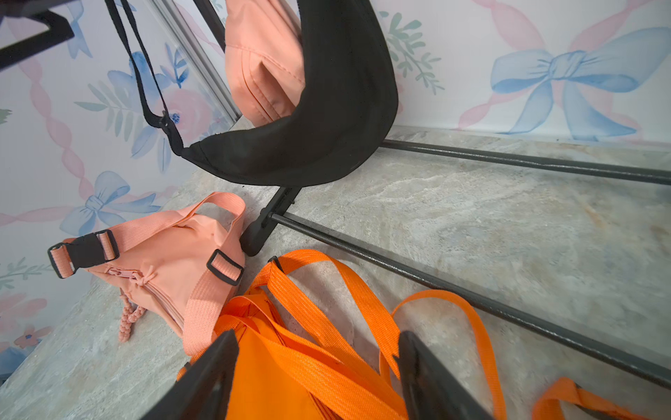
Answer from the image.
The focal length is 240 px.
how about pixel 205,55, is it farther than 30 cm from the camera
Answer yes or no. Yes
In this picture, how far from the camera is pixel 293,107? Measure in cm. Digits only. 22.3
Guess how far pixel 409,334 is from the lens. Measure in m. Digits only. 0.085
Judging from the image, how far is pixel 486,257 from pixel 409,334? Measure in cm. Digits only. 24.0
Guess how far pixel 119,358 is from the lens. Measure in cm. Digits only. 35.6
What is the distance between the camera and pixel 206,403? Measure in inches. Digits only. 2.8
